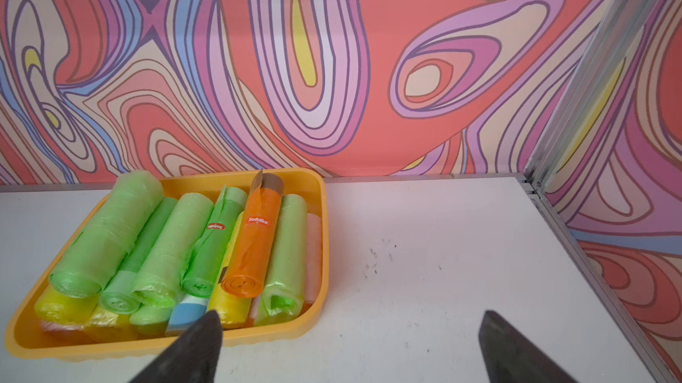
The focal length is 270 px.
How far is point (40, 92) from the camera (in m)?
0.469
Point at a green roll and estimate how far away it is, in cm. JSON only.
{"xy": [84, 271], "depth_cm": 28.8}
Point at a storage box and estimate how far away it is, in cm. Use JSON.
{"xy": [28, 343], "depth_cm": 29.6}
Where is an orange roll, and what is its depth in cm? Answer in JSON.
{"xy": [242, 282], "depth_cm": 28.8}
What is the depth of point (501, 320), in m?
0.085
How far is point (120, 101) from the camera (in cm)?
48.4
